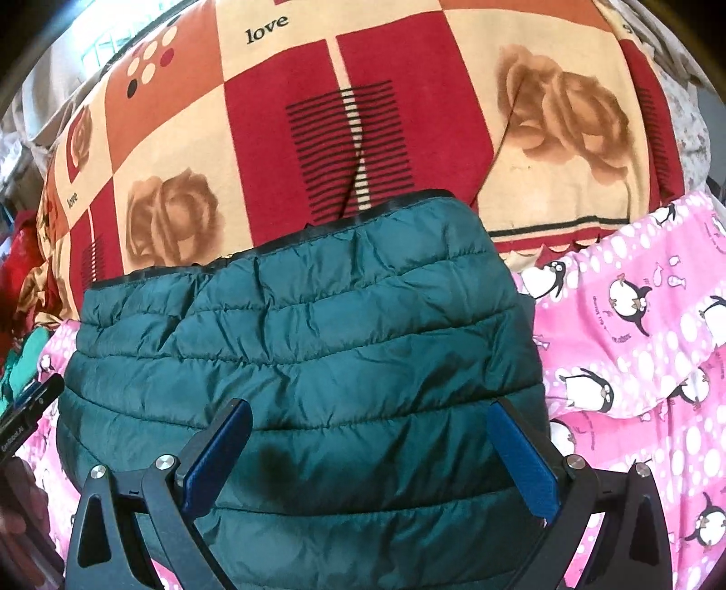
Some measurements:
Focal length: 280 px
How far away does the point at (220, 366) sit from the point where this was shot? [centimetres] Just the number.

15.1

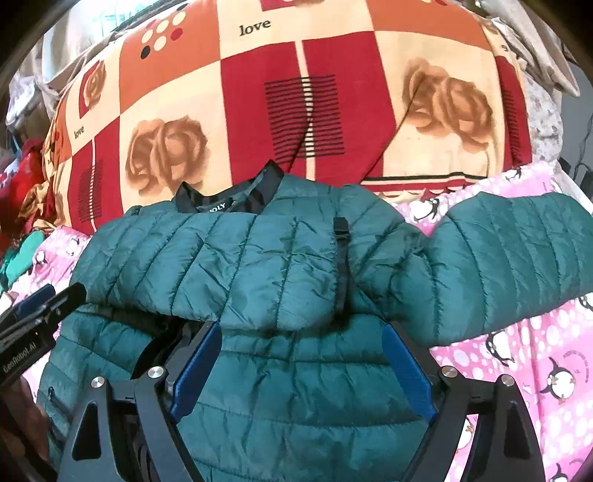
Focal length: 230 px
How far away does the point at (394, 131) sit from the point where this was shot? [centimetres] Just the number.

28.2

